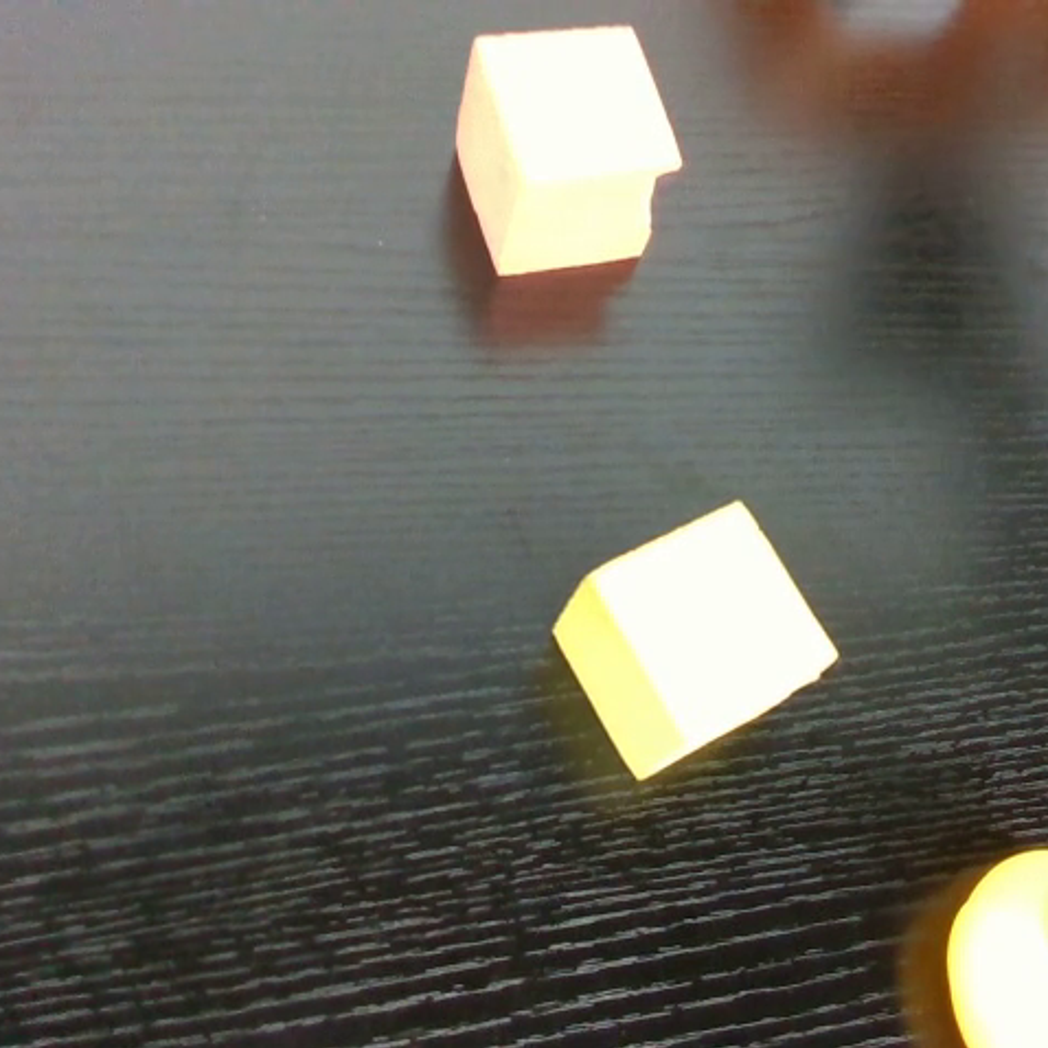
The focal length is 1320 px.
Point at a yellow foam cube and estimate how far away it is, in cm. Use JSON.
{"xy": [687, 634], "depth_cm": 24.4}
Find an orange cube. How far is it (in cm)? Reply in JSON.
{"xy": [566, 141], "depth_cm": 28.3}
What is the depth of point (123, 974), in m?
0.232
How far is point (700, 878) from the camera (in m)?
0.265
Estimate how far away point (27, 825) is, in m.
0.237
